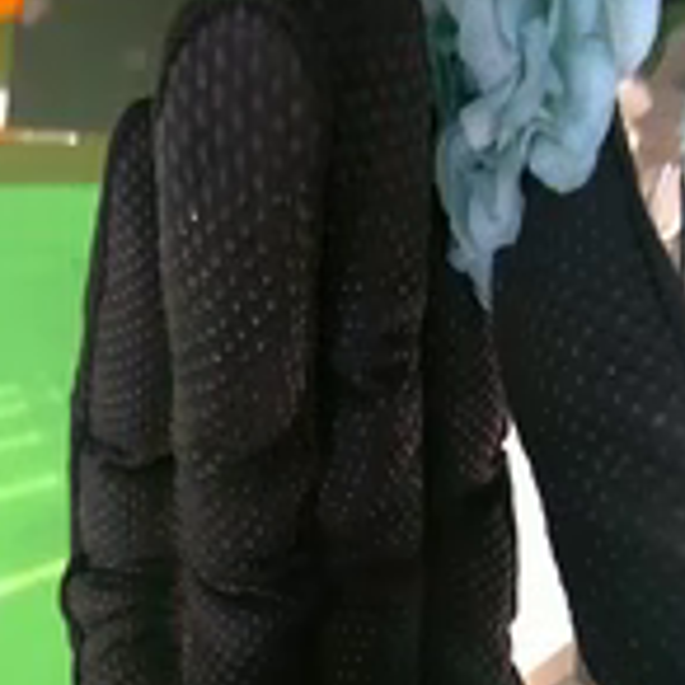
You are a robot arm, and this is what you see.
**Question:** how much deeper in the frame is the surface at x=30, y=523 than the surface at x=63, y=129
Roughly is fine.
**Answer:** 837 mm

**Question:** Which object lies further away from the lens, the surface at x=58, y=635 or the surface at x=91, y=21?
**Answer:** The surface at x=58, y=635

**Question:** Measure the surface at x=86, y=129 to the surface at x=63, y=129, straight line. Roughly is fine.
**Answer:** 10 mm

**Question:** How far is the surface at x=16, y=523 from the surface at x=91, y=21? Roughly is fine.
**Answer:** 1130 mm

**Question:** Let me know the depth of the surface at x=86, y=129. Roughly is fine.
**Answer:** 234 mm

**Question:** dist the surface at x=58, y=635 to the surface at x=39, y=645? Roughly is fine.
**Answer:** 39 mm

**Question:** Tell me how far into the scene the surface at x=39, y=645 sits, measured from the camera. Roughly is fine.
**Answer:** 1094 mm

**Question:** How far from the camera would you say the surface at x=16, y=523 is? Roughly is fine.
**Answer:** 1051 mm

